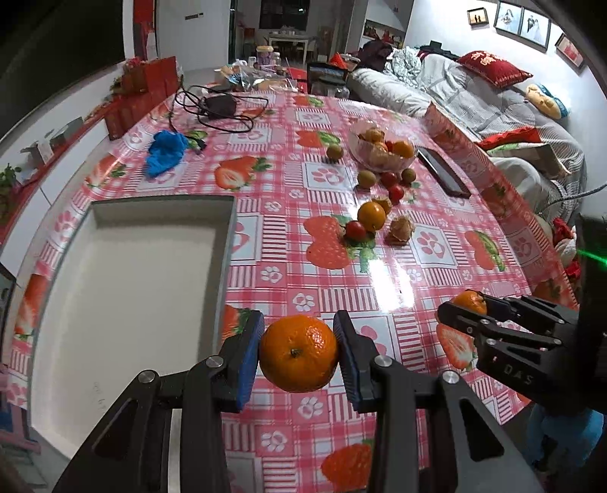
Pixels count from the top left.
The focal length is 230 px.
### What distance is there between the spot at <297, 389> and the spot at <209, 136>, in centimetres? Answer in a sentence.
The distance from the spot at <297, 389> to the spot at <209, 136> is 43.1 cm.

### Calculate the distance from the spot at <465, 250> to the spot at <181, 74>. I need it in centimetres. Answer in a sentence.
As the crow flies, the spot at <465, 250> to the spot at <181, 74> is 351.9 cm.

### In terms of distance from the camera, does the spot at <209, 136> exceed the spot at <181, 74>?
Nope.

### distance camera the spot at <137, 102>
I need it in centimetres. Answer in a sentence.
The distance between the camera and the spot at <137, 102> comes out to 132.5 cm.

